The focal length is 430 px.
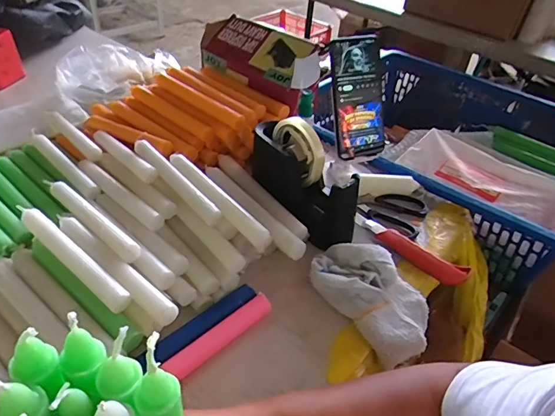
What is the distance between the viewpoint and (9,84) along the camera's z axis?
883 millimetres

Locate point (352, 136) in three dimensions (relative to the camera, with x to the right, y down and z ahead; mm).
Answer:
(108, -102, 611)

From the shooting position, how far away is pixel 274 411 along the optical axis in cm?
34.3

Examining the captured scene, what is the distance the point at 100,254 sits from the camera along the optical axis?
1.530ft

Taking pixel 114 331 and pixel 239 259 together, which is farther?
pixel 239 259

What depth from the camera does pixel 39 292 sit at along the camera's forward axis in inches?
17.85

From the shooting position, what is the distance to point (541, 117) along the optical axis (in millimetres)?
836

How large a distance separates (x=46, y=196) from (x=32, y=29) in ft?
1.68

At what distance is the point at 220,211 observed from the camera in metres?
0.50

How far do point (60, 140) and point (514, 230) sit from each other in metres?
0.70

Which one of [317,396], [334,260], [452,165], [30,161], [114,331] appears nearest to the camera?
[317,396]

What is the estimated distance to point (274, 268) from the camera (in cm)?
53.6

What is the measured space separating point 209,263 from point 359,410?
0.22m

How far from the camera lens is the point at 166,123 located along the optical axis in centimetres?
67.3

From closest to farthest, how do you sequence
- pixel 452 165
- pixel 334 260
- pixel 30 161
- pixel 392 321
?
pixel 392 321
pixel 334 260
pixel 30 161
pixel 452 165

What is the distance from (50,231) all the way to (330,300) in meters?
0.33

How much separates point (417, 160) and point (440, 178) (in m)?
0.06

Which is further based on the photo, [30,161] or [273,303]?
[30,161]

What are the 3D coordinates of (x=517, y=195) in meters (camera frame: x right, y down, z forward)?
(0.396, -0.020, 0.696)

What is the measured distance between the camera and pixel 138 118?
2.283 feet

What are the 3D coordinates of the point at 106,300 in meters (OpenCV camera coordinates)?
(-0.169, 0.091, 0.427)

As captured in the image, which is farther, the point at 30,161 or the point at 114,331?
the point at 30,161

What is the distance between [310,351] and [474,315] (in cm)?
29.5
